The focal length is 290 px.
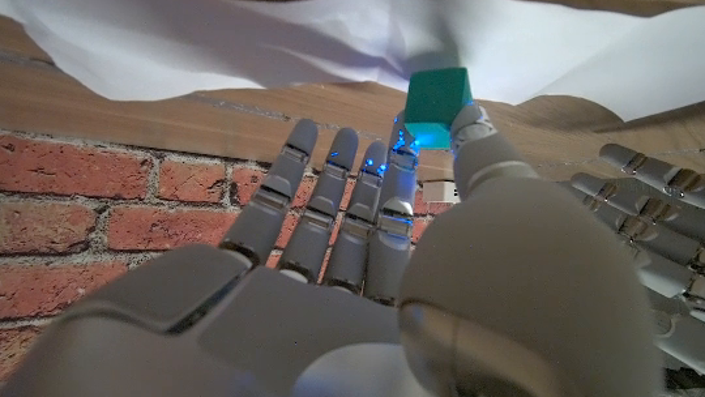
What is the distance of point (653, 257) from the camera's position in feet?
0.603

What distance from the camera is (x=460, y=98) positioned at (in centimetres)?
12.5

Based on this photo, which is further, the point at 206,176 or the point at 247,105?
the point at 206,176

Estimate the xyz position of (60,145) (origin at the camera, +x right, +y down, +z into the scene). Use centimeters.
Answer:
(-35.7, -5.8, 37.7)

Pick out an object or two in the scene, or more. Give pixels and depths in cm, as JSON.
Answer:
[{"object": "small teal-blue cube block", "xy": [438, 103], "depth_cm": 12.9}]

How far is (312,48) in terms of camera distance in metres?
0.140

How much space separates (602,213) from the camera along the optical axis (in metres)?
0.214

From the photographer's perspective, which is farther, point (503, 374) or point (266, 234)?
point (266, 234)

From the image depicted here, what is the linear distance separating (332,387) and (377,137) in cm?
26.8

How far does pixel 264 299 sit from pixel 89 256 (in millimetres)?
460

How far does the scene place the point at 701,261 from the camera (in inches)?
6.76

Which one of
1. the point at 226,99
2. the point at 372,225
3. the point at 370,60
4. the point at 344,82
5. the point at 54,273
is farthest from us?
the point at 54,273

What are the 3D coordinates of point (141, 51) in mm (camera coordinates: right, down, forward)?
(-90, -57, 132)

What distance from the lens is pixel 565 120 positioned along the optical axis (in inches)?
8.80

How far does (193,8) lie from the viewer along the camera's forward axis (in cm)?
11.7

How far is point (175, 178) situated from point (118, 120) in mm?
162

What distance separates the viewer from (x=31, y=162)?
0.364 metres

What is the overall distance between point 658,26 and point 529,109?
0.097 metres
